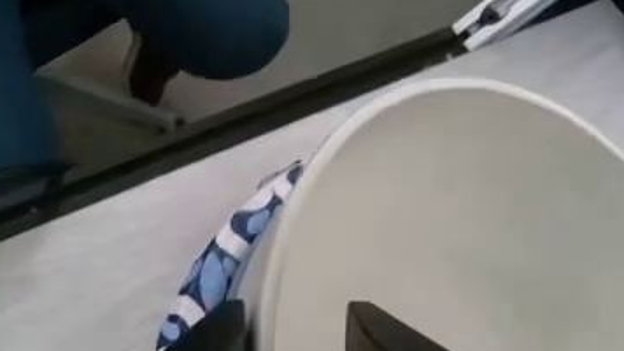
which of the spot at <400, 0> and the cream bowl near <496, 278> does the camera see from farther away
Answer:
The farther one is the spot at <400, 0>.
